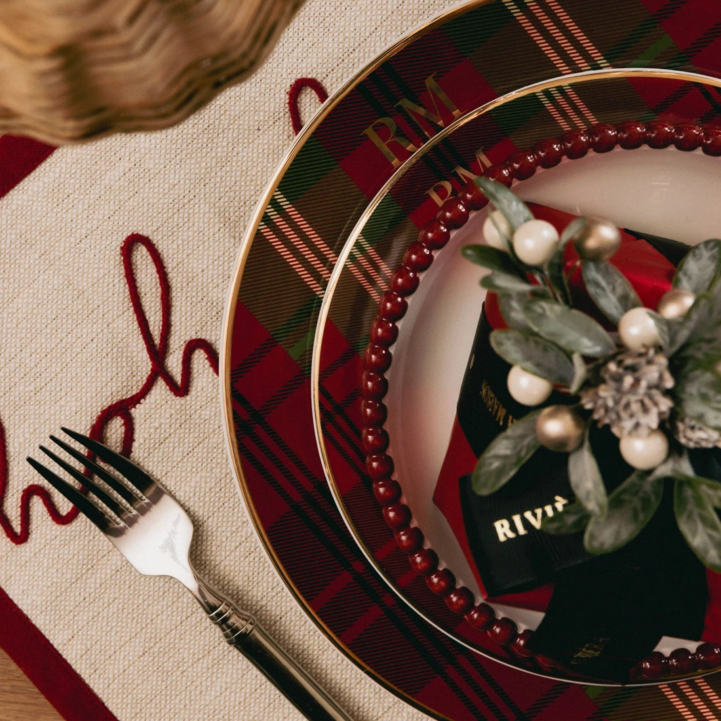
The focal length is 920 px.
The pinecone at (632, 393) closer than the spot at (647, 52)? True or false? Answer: True
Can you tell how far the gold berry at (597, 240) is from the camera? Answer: About 0.279 m
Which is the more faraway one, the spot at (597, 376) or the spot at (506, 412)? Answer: The spot at (506, 412)
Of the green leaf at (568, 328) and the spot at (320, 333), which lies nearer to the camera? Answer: The green leaf at (568, 328)
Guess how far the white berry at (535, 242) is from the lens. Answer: About 0.270 m
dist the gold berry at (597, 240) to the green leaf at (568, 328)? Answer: About 0.037 m
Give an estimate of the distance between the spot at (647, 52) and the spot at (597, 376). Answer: About 0.170 m
